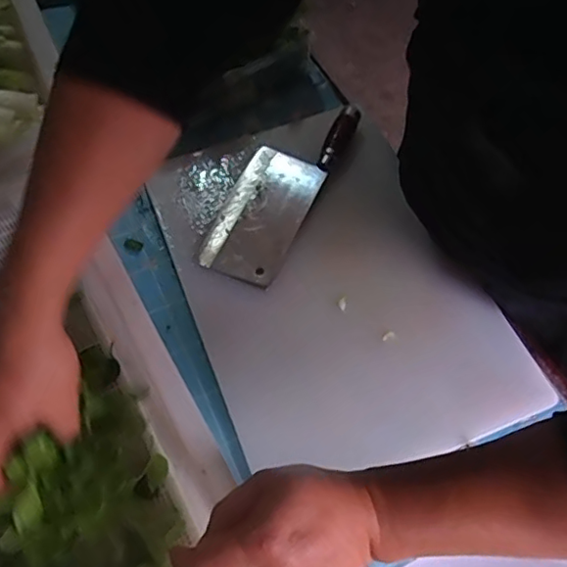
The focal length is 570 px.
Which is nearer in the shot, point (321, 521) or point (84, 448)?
point (321, 521)

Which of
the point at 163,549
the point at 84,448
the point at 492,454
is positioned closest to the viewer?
the point at 492,454

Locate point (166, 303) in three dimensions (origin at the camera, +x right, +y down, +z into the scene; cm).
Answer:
(-13.7, 2.3, 66.9)

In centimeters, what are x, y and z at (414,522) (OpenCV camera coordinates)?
(9.0, 16.4, 39.4)

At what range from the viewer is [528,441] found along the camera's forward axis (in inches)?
16.13

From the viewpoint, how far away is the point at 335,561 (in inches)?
14.40

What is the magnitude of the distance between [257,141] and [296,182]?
9.4 centimetres

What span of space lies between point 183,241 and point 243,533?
1.364ft

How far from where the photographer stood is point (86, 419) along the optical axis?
0.460 meters

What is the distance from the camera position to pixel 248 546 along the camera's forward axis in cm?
35.3

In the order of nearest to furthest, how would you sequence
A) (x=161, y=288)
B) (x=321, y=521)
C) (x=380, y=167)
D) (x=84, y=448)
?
(x=321, y=521), (x=84, y=448), (x=161, y=288), (x=380, y=167)

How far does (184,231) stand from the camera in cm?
71.3

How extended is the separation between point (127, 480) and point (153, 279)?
24.6 centimetres

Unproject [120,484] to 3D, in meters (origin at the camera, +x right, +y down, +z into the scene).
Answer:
(-0.144, 0.177, 0.505)

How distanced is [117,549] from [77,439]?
141 millimetres

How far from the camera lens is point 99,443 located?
18.72 inches

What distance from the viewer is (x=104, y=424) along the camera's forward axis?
482mm

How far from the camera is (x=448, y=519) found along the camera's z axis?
389 millimetres

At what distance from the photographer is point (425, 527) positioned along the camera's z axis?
39.1 centimetres

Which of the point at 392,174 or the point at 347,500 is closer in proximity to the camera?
the point at 347,500

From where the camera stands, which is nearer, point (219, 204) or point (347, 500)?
point (347, 500)

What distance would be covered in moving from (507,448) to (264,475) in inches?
6.87

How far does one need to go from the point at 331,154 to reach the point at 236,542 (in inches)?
20.31
